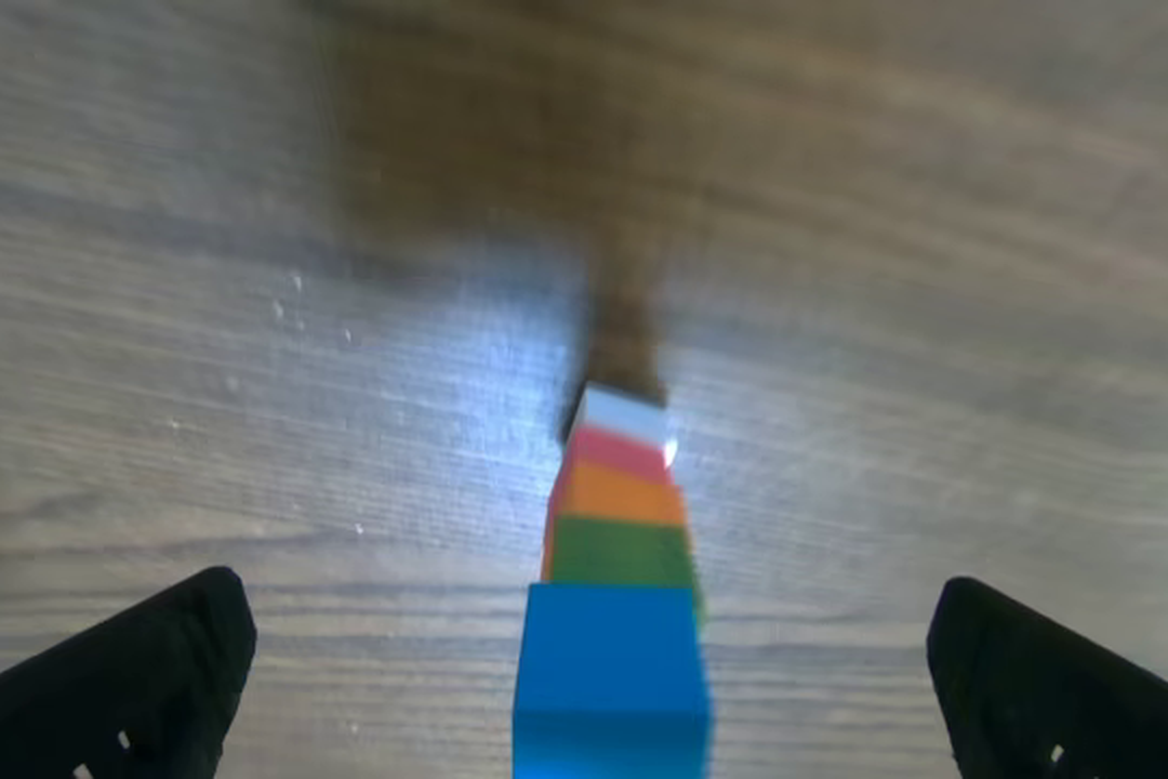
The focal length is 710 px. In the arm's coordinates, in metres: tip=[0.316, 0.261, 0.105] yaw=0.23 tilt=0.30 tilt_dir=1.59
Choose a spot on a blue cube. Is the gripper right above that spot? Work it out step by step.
Blue cube: at (611, 715)
Spot straight below the gripper: (594, 378)
Error right in the picture ≈ 0.001 m
Error up in the picture ≈ -0.012 m
Picture right, in the arm's axes = (cos(yaw), sin(yaw)) = (cos(0.23), sin(0.23)) = (0.974, 0.228)
Picture up, in the arm's axes = (-sin(yaw), cos(yaw)) = (-0.228, 0.974)
Move = error right × picture right + error up × picture up = 0.001 × (0.974, 0.228) + (-0.012) × (-0.228, 0.974) = (0.004, -0.011) m
New position = tip + move = (0.316, 0.261) + (0.004, -0.011) = (0.320, 0.250) m
Length of the move = √(0.004² + (-0.011)²) = 0.012 m
Lined up (within 0.02 m)? 0.012 < 0.02, so yes
